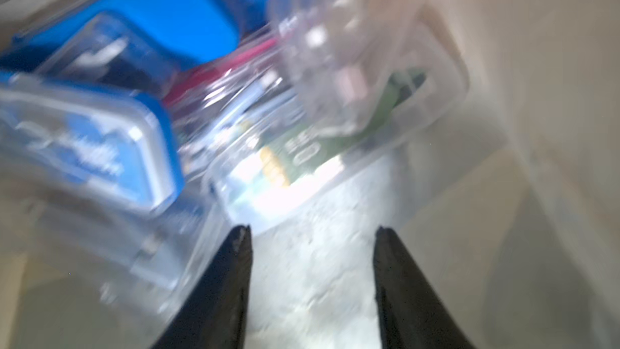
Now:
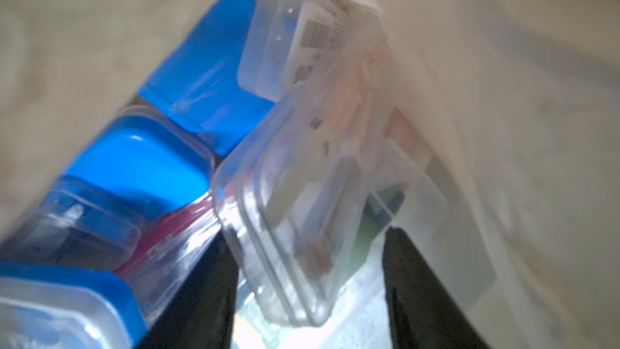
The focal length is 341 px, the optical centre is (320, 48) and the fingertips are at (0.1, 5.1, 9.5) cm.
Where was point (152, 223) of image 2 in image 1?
[186, 72]
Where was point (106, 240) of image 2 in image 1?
[146, 74]
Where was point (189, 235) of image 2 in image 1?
[218, 88]
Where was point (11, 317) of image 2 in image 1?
[64, 118]
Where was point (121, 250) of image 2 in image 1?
[158, 88]
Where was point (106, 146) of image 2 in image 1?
out of view
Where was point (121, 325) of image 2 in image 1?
[160, 136]
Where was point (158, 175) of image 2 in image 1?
[194, 26]
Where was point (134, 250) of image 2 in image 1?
[168, 93]
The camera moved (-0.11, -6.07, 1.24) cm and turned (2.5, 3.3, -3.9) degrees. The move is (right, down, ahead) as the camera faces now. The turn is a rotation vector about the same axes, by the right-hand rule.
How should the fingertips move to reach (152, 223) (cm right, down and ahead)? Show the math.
Same point in image 1: (186, 72)
Lens distortion: small
Corrected for the turn = (186, 72) rotated by (-2.5, -3.3, 3.9) degrees = (160, 78)
Parallax in y = 78 − 223 = -145 px
Pixels from centre = 78 − 48 = 30 px
Depth = (focal length × move down − pixels from centre × move ahead) ÷ parallax = (341 × (-6.07) − 30 × 1.24) ÷ (-145) = (-2069.87 − 37.2) ÷ (-145) = -2107.07 ÷ (-145) = 14.5 cm
Right of the camera ≈ -7.2 cm
Down from the camera ≈ 7.0 cm
From the fingertips = (right, down, depth) − fingertips = (-7.2, 7.0, 14.5) − (0.1, 5.1, 9.5) = (-7.3, 1.9, 5.0) cm
Between the fingers? no
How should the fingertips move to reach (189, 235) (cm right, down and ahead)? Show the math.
Same point in image 1: (218, 88)
Lens distortion: small
Corrected for the turn = (218, 88) rotated by (-2.5, -3.3, 3.9) degrees = (192, 96)
Parallax in y = 96 − 235 = -139 px
Pixels from centre = 96 − 48 = 48 px
Depth = (focal length × move down − pixels from centre × move ahead) ÷ parallax = (341 × (-6.07) − 48 × 1.24) ÷ (-139) = (-2069.87 − 59.52) ÷ (-139) = -2129.39 ÷ (-139) = 15.3 cm
Right of the camera ≈ -5.9 cm
Down from the camera ≈ 7.8 cm
From the fingertips = (right, down, depth) − fingertips = (-5.9, 7.8, 15.3) − (0.1, 5.1, 9.5) = (-6.0, 2.7, 5.8) cm
Between the fingers? no
